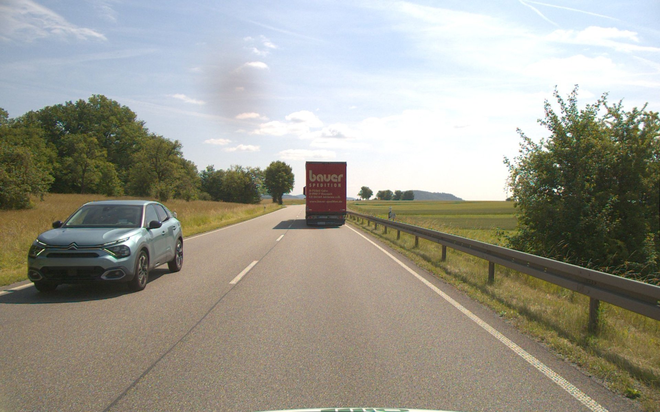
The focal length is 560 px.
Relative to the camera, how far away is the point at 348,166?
3356 centimetres

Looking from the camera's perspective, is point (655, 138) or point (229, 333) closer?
point (229, 333)

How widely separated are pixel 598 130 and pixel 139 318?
1410 cm

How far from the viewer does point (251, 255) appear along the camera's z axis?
16.1 metres

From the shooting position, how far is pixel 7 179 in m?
43.6

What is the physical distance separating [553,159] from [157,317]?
10955 millimetres

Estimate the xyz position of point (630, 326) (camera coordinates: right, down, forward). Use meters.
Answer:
(4.14, 1.65, 7.78)

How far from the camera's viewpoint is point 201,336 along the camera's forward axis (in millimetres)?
6423

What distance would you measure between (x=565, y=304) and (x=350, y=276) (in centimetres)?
437

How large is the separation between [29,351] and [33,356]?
115 millimetres

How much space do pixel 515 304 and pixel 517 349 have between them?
105 inches

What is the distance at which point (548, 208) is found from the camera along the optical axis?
47.7 feet

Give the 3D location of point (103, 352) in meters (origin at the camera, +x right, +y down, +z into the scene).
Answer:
(-2.40, 1.47, 5.73)

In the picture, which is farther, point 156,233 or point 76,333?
point 156,233

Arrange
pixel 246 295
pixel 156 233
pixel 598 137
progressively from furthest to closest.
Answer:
1. pixel 598 137
2. pixel 156 233
3. pixel 246 295

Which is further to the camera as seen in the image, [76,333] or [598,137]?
[598,137]

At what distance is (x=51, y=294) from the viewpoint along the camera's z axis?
939 cm

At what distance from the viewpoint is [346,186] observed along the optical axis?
34.0 meters

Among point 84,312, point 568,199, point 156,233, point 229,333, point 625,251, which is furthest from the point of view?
point 568,199

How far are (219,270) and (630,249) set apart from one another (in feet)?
34.6

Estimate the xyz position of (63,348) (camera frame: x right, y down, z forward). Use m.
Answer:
(-2.89, 1.48, 5.91)

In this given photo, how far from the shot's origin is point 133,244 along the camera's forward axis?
10.5m

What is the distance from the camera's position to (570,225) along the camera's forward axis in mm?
14413
